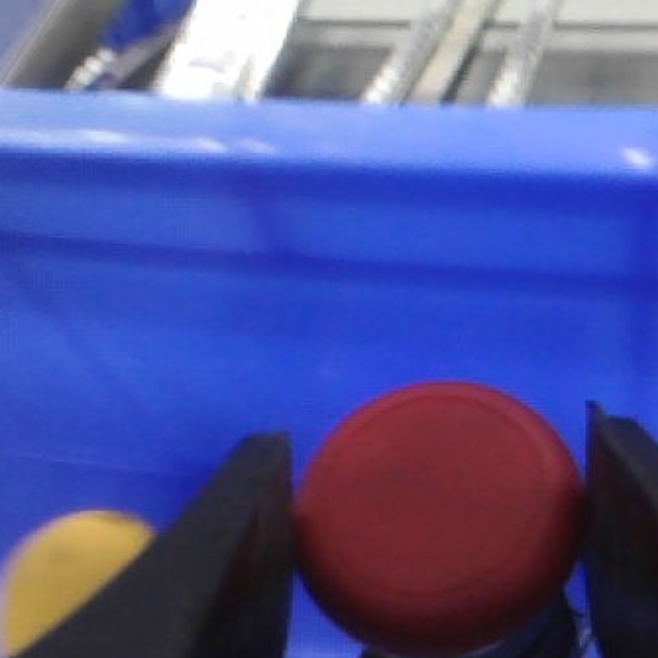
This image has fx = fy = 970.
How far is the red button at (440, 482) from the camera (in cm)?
12.5
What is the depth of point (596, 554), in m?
0.111
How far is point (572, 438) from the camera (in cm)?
23.0
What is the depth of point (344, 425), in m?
0.134
